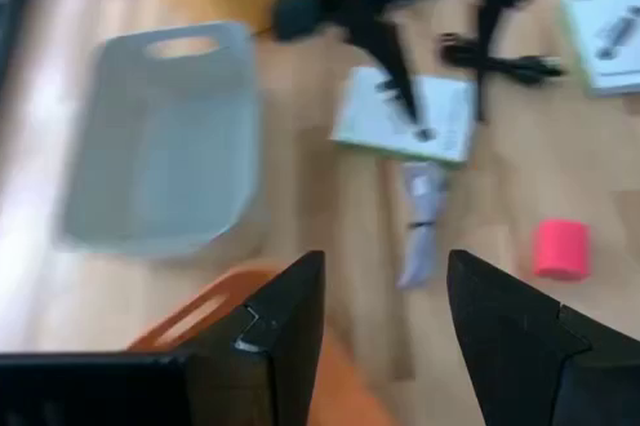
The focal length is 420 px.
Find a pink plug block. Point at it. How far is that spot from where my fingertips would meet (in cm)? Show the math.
Where the fingertips would meet: at (395, 273), depth: about 11.0 cm
Pink plug block: at (561, 240), depth: about 30.9 cm
Ahead = object depth - fingertip depth = 30.9 - 11.0 = 19.9 cm
Right of the fingertips: about 14.2 cm
Down from the fingertips: about 1.1 cm
Straight-line distance = sqrt(ahead^2 + right^2 + down^2) = sqrt(19.9^2 + 14.2^2 + 1.1^2) = 24.5 cm
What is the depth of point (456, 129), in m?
0.374
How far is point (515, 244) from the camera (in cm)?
34.3
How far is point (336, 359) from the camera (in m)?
0.310
